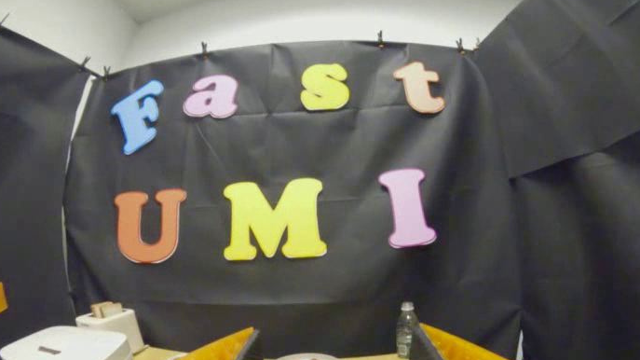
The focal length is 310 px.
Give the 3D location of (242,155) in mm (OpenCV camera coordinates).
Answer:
(-295, -111, 1121)

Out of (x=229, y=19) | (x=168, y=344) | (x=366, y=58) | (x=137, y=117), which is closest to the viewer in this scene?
(x=168, y=344)

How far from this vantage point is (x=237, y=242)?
101.4 cm

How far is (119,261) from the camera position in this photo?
93.2 cm

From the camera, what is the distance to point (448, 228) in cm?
101.4

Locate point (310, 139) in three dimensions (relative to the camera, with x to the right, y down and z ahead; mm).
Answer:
(-36, -177, 1145)

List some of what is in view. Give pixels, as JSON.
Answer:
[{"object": "bottle", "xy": [405, 350]}, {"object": "white rice cooker", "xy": [64, 359]}]

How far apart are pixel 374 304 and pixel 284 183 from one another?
590mm

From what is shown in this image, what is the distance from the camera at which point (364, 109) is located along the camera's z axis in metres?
1.192

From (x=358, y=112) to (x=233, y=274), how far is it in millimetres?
852

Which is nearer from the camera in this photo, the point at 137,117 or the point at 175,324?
the point at 175,324

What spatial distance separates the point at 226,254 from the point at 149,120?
740 millimetres

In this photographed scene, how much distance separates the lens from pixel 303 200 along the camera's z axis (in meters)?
1.073

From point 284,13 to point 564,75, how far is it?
179.5cm

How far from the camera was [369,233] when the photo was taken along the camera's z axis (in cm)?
102.2

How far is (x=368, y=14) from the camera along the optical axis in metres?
1.743

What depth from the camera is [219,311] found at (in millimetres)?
918

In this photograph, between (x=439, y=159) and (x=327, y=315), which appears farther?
(x=439, y=159)
